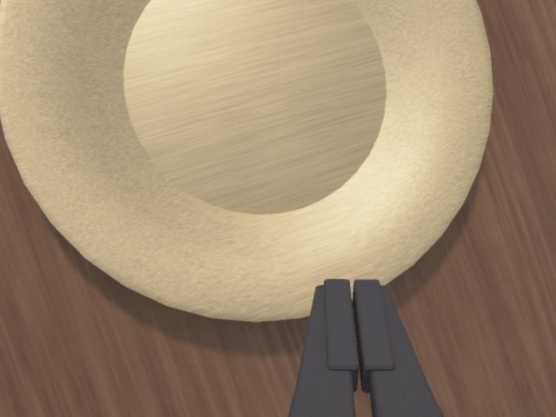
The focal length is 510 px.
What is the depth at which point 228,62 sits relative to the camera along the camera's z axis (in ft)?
0.815

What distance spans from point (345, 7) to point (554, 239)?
169 mm

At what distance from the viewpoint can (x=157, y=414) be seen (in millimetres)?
240

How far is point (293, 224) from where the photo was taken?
9.69 inches

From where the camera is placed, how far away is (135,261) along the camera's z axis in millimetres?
223

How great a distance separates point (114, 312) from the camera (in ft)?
0.787

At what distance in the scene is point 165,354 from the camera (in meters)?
0.242

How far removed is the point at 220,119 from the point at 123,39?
0.057 meters

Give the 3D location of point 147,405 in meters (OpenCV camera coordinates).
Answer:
(-0.061, 0.092, 0.240)

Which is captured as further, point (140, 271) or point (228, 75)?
point (228, 75)

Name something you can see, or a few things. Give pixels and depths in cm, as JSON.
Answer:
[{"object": "plate", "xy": [245, 138], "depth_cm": 24.8}]

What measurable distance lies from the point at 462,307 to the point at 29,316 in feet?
0.693

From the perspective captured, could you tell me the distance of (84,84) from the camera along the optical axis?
234 millimetres

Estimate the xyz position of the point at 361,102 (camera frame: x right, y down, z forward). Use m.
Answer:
(0.043, -0.054, 0.256)

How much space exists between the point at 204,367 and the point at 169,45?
0.155 meters

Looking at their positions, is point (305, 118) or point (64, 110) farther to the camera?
point (305, 118)

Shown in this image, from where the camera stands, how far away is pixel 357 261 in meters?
0.238
